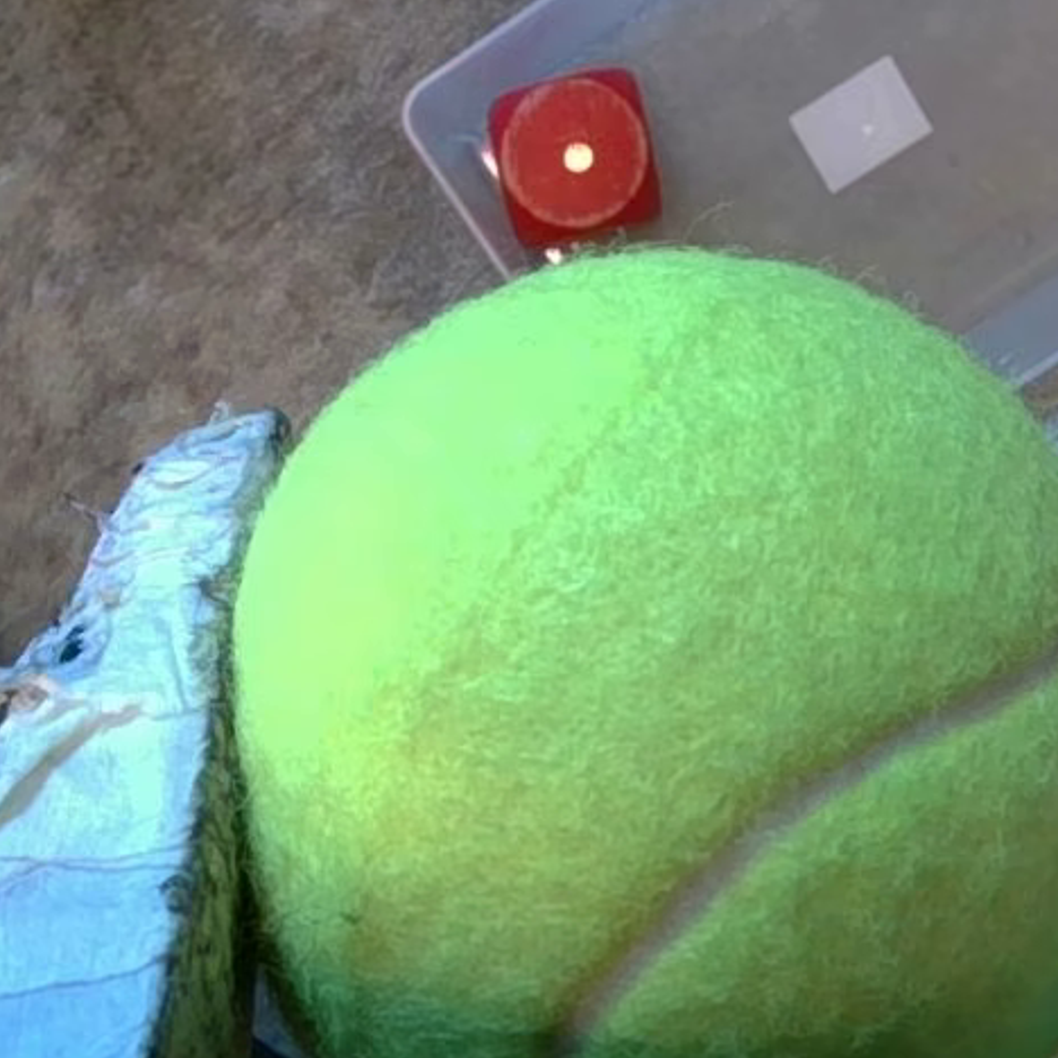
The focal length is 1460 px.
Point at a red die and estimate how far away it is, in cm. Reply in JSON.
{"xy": [573, 148], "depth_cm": 46.0}
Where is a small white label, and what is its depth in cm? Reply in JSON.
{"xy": [864, 120], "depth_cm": 50.5}
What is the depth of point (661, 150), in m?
0.509
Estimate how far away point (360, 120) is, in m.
0.513
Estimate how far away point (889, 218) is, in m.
0.512
